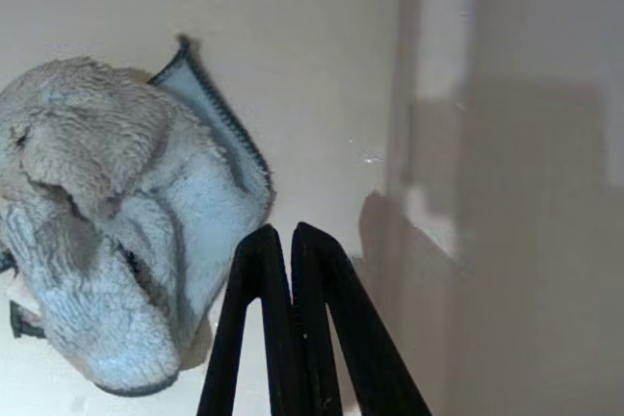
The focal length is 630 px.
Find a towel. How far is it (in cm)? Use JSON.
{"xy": [107, 196], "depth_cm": 23.4}
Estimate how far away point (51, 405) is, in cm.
27.0
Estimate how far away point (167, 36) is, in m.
0.275
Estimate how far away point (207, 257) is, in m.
0.248
